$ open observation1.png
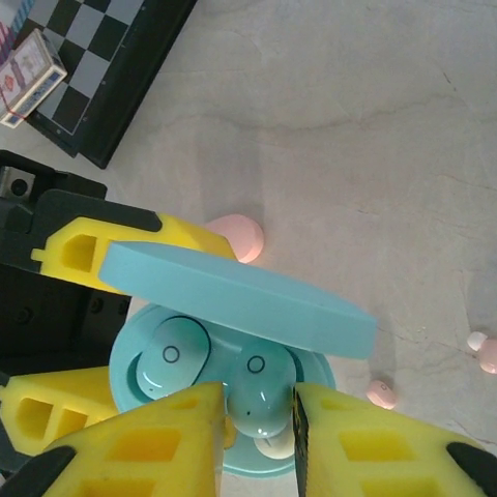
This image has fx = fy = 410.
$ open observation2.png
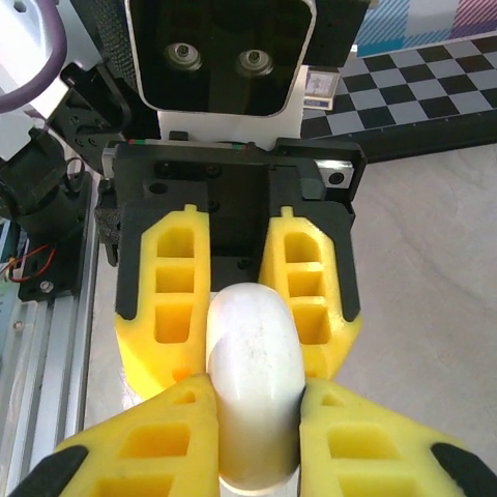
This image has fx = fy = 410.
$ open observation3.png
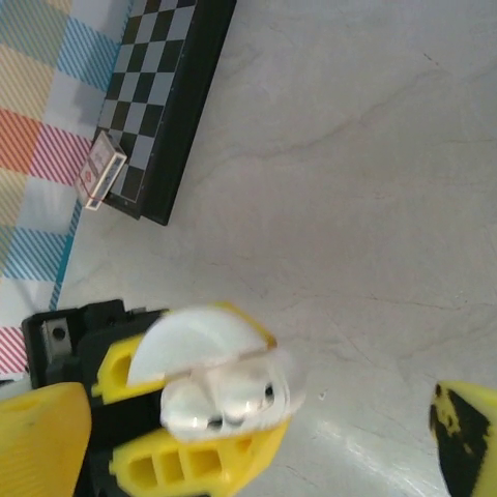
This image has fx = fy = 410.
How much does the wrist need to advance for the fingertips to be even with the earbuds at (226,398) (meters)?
0.02 m
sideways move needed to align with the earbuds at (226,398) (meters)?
Left by 0.01 m
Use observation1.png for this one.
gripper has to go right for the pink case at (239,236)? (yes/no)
No
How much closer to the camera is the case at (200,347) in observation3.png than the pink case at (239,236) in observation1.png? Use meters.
0.21 m
